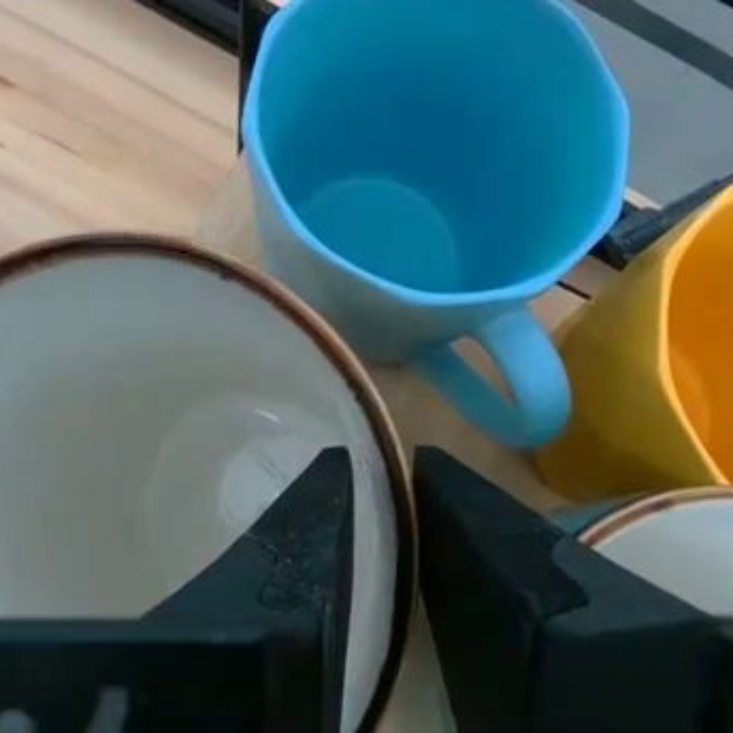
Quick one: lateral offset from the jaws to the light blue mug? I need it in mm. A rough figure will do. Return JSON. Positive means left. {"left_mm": -22}
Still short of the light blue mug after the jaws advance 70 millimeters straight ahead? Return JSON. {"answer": true}
